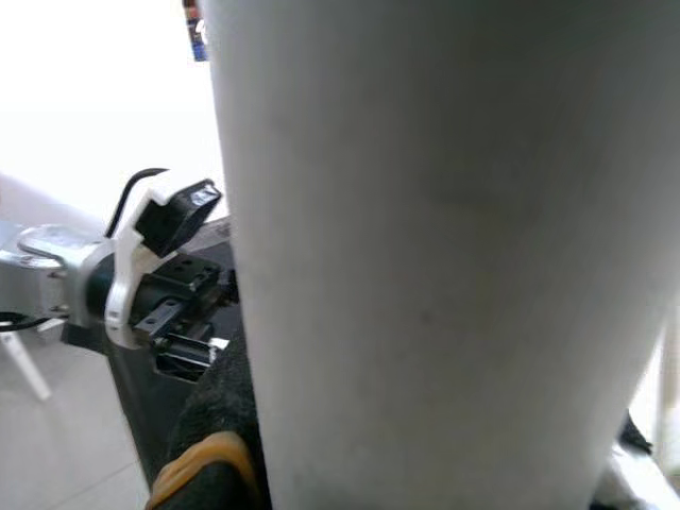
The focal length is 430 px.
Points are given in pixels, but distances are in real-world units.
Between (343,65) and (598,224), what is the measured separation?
3.0 centimetres

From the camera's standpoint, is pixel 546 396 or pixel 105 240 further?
pixel 105 240

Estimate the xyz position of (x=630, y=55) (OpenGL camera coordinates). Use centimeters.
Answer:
(2.6, 1.7, -3.9)

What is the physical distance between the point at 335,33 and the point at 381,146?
1.1 centimetres

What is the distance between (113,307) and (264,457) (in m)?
0.221

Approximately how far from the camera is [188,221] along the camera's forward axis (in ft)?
0.752

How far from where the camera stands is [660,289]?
5.1 cm

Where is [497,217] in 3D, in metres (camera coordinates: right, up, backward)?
(0.015, 0.003, -0.043)

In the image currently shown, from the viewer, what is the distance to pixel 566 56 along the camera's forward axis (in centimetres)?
3.8

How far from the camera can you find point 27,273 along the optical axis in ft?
0.835

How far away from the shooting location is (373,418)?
0.176 feet

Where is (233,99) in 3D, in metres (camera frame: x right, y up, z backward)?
(-0.012, 0.017, -0.049)

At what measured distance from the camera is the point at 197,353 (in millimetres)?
249

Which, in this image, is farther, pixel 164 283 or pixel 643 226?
pixel 164 283

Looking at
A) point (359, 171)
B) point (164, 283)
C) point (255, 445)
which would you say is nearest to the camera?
point (359, 171)

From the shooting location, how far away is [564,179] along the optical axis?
42 mm

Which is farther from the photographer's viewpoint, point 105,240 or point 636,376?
point 105,240

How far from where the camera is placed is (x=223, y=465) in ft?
0.201

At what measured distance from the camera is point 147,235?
0.229 meters

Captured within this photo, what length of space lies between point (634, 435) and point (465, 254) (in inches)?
1.81

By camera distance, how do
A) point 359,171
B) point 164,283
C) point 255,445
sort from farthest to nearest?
point 164,283 > point 255,445 > point 359,171
